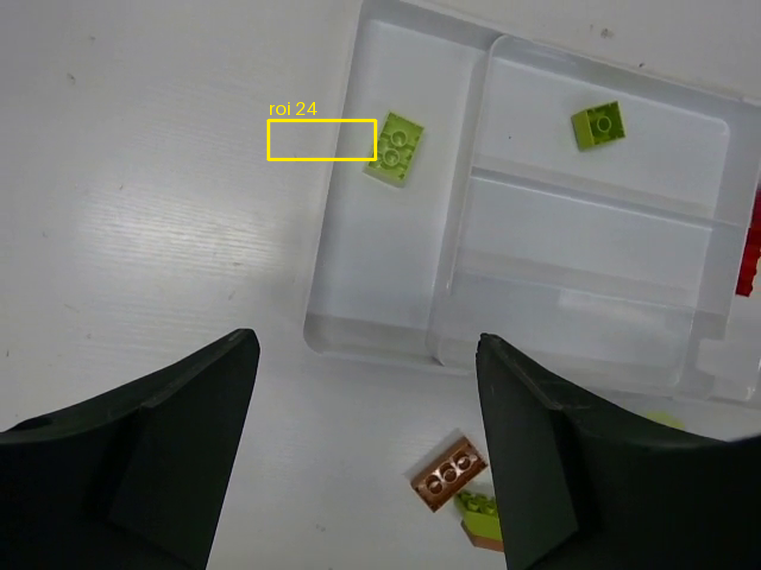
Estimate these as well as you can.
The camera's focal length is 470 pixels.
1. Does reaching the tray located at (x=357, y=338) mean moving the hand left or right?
left
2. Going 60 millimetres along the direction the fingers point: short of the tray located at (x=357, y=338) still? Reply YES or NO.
YES.
